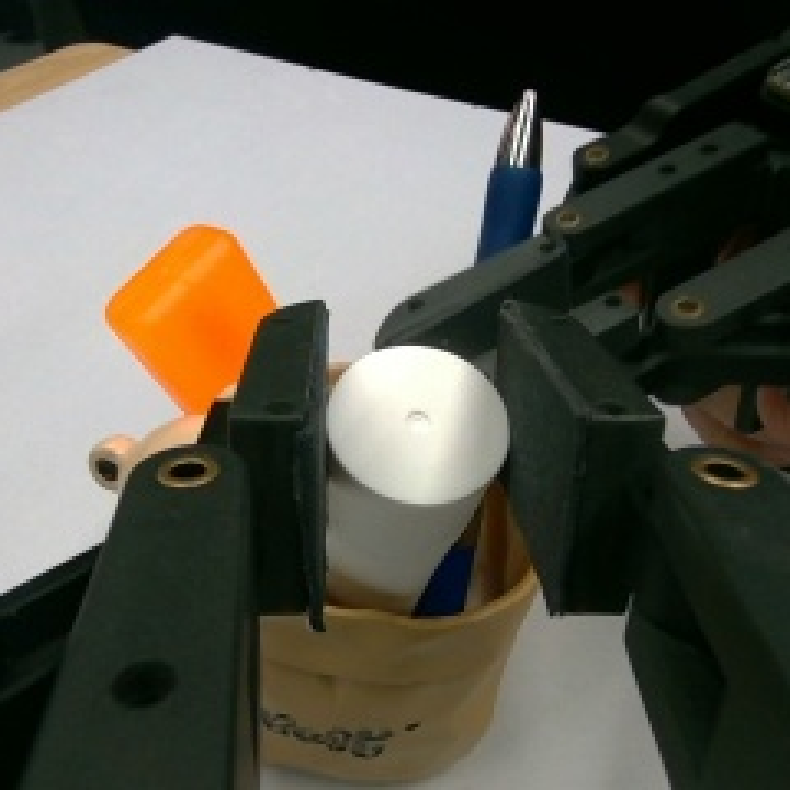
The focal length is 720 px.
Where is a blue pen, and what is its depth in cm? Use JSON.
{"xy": [511, 189], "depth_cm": 14.4}
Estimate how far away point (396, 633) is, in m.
0.122
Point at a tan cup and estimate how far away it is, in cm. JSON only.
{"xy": [399, 683], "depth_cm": 13.3}
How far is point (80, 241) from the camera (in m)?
0.343
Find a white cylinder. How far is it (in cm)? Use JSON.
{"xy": [413, 459], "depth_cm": 9.5}
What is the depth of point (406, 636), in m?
0.123
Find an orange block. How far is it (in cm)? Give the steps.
Pixel: (192, 311)
Endpoints: (143, 364), (255, 263)
Size in the image = √((255 - 143)² + (364 - 263)²) = 151 px
True size ≈ 2.6 cm
Distance = focal length × true size / size in the image = 720 × 2.6 / 151 = 12.4 cm
